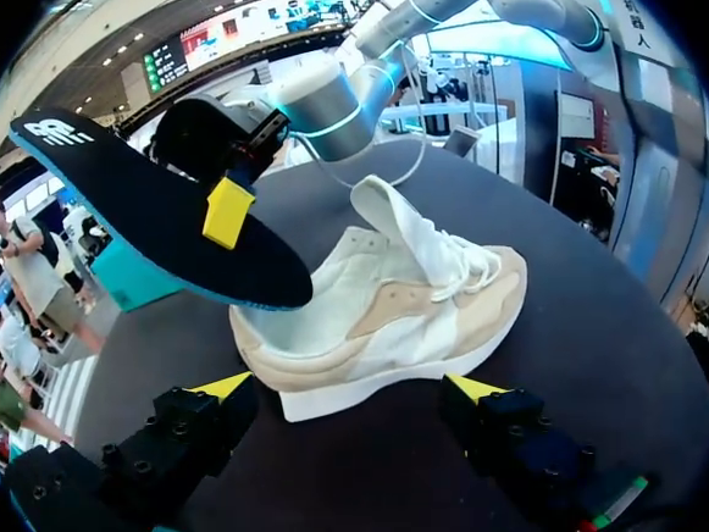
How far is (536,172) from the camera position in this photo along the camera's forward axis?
5.043ft

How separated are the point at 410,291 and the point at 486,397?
0.092m

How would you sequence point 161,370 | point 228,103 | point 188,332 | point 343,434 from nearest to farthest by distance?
1. point 343,434
2. point 228,103
3. point 161,370
4. point 188,332

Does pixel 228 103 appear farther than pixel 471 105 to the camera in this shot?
No

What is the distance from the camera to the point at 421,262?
15.0 cm

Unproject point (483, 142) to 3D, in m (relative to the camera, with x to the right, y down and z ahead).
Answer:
(0.992, -0.963, 1.645)

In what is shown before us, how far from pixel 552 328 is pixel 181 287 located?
0.586 m

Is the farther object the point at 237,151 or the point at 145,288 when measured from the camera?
the point at 145,288

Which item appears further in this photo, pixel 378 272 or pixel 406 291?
pixel 378 272

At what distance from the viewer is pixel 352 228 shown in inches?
8.06

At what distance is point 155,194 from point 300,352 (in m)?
0.134

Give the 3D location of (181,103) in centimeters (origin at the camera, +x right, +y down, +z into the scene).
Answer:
(-14.1, -13.8, 14.6)

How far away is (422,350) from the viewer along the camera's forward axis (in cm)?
18.1

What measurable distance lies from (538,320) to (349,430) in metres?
0.228

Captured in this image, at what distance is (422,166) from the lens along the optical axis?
654 mm

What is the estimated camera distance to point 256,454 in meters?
0.177

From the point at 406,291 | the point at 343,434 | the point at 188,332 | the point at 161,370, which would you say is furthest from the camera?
the point at 188,332

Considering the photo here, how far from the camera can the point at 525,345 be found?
0.211m

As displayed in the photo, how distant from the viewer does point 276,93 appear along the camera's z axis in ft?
0.842

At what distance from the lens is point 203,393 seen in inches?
2.72

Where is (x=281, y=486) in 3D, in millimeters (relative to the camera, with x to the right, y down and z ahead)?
(-61, 184, 151)

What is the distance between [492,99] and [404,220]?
3.596m

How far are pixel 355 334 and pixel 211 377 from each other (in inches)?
8.46
